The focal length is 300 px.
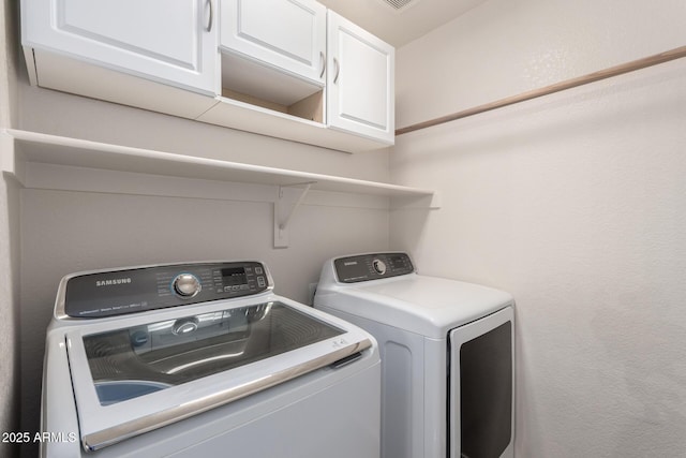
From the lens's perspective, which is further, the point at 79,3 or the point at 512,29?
the point at 512,29

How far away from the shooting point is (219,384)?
63 cm

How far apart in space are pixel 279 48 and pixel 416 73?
112 cm

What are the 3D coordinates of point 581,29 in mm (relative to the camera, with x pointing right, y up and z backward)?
(1065, 890, -1353)

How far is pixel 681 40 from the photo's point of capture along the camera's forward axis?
3.71 ft

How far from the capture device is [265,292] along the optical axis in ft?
4.23

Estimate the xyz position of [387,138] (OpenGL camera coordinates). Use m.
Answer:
(0.25, 0.51, -1.71)

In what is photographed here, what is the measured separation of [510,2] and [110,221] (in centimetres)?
216

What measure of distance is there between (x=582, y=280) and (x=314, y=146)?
4.95 feet

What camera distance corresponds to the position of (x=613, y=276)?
1269 mm

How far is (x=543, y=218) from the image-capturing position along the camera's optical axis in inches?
57.4

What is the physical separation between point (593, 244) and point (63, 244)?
6.95ft

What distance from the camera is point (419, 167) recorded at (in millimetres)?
2008

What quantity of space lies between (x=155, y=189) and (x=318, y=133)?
797mm

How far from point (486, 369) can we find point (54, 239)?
69.7 inches

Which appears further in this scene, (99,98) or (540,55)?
(540,55)

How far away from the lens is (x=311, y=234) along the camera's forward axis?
5.85ft

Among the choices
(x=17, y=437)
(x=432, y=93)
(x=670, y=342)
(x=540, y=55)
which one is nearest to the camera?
(x=17, y=437)

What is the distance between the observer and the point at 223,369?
2.34ft

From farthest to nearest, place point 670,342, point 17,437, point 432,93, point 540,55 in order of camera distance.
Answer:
point 432,93 > point 540,55 > point 670,342 > point 17,437

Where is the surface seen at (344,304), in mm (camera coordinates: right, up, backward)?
(7, -346, -1396)

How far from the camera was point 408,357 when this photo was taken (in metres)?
1.12

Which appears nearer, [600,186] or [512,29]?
[600,186]
